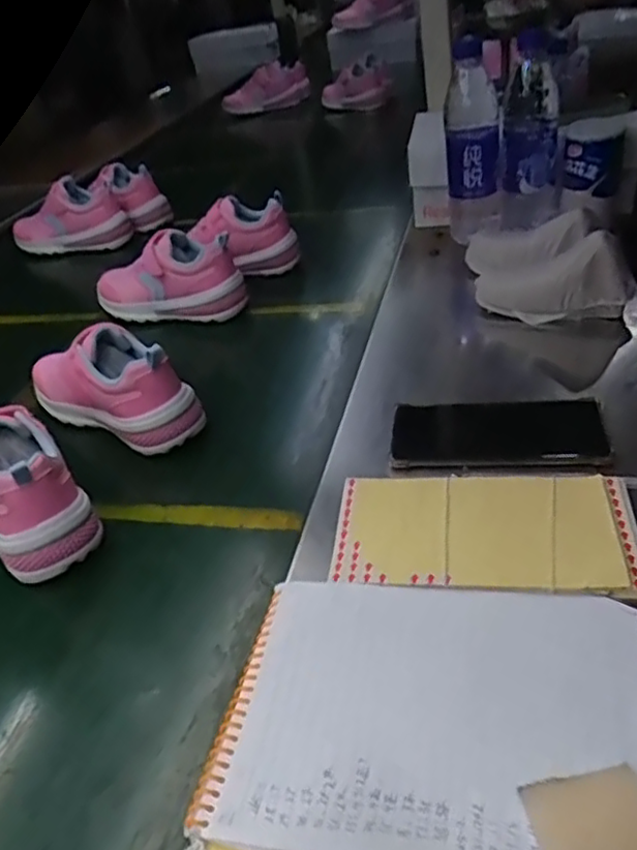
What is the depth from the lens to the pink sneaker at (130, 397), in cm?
64.7
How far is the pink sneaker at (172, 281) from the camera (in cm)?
83.9
